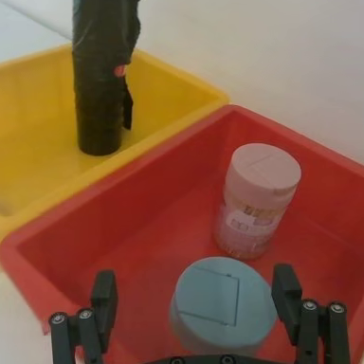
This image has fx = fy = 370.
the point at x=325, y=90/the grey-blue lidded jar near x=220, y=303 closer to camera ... grey-blue lidded jar near x=220, y=303
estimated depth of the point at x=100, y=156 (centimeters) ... 37.0
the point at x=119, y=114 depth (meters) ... 0.347
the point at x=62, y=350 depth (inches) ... 5.2
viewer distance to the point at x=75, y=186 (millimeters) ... 235
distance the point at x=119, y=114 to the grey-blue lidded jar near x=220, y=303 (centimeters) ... 22.6
